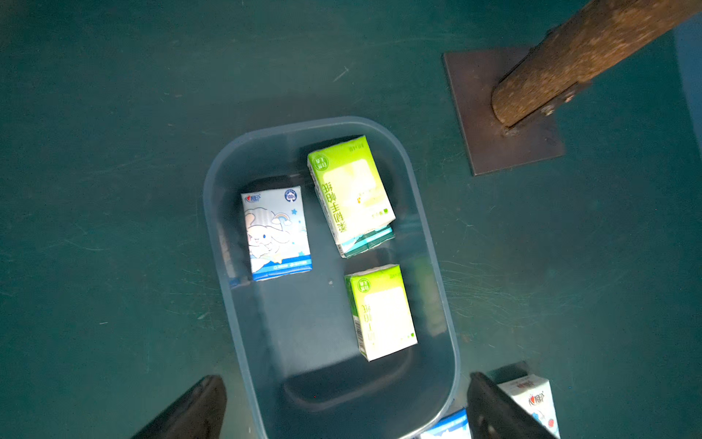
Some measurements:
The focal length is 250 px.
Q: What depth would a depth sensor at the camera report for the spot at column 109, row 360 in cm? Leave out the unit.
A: 20.7
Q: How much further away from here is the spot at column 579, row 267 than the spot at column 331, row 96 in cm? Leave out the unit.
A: 5.0
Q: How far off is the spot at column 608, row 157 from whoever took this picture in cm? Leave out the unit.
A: 33.4
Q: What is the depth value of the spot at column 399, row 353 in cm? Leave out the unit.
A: 25.4
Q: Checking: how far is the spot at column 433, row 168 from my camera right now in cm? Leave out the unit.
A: 28.0
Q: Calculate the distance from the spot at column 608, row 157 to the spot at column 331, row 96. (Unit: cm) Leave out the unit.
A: 38.2
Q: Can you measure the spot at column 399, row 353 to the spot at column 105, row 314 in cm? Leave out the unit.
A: 26.9
